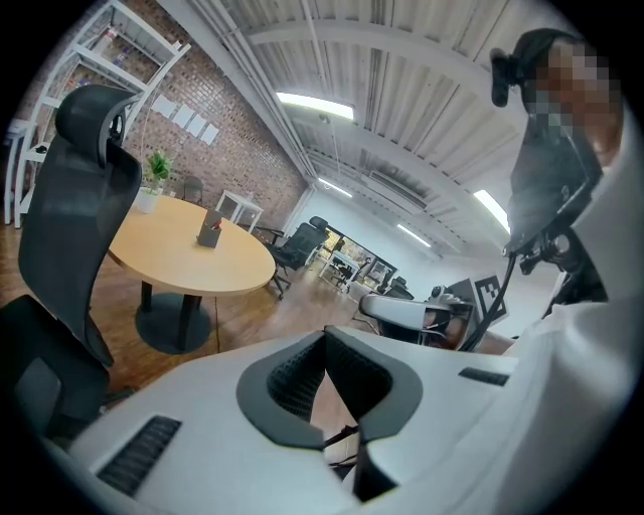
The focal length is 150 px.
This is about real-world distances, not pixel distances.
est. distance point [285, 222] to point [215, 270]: 5.44 m
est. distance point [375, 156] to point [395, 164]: 0.79 m
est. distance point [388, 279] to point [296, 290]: 3.44 m
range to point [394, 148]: 2.04 m
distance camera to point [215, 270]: 0.51 m
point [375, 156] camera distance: 2.68 m
